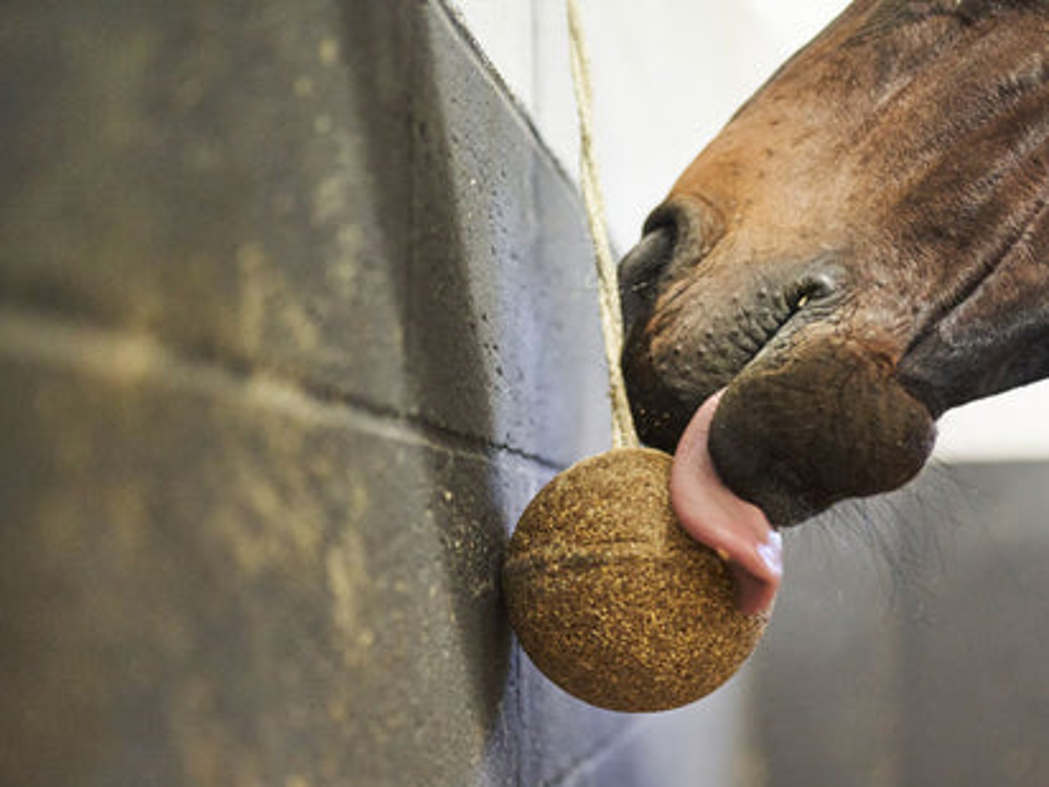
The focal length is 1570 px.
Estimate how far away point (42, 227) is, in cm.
40.4
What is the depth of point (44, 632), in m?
0.395
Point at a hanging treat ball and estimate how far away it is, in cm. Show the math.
Pixel: (622, 589)
Opposite edges: (551, 482), (696, 699)
Size in the image = sqrt((696 - 551)^2 + (699 - 482)^2) = 261 px
Actual size: about 9.8 cm
Distance from the camera = focal length * actual size / size in the image = 1570 * 9.8 / 261 = 59.0 cm
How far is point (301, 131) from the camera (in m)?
0.503
